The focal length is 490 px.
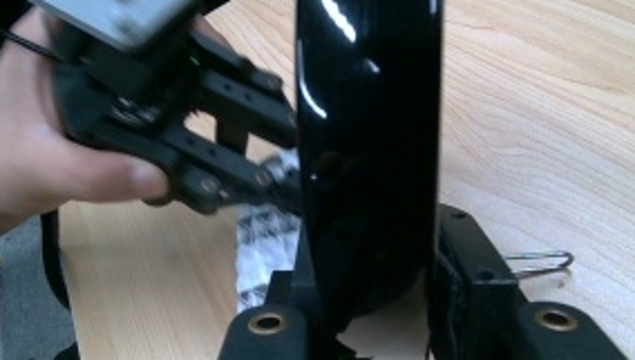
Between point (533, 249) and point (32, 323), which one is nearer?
point (533, 249)

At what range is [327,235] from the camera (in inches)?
2.66

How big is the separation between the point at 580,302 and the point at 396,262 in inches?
7.27

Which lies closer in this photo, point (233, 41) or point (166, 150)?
point (166, 150)

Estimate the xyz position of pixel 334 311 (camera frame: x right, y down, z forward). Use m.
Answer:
(0.003, 0.020, 0.074)

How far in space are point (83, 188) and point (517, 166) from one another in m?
0.220

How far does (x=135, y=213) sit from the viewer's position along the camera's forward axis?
0.359 metres

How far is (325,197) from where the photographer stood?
65mm

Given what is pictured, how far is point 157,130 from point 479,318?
163mm

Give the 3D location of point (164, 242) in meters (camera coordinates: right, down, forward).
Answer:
(-0.102, 0.042, 0.329)

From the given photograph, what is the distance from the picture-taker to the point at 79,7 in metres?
0.151

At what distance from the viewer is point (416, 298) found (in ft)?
0.236

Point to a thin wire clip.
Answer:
(544, 264)

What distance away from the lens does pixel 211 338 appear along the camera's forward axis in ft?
0.876

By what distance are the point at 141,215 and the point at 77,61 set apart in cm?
17.6

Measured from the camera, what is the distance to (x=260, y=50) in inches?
17.63

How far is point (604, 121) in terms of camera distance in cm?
27.2

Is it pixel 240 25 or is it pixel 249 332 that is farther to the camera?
pixel 240 25
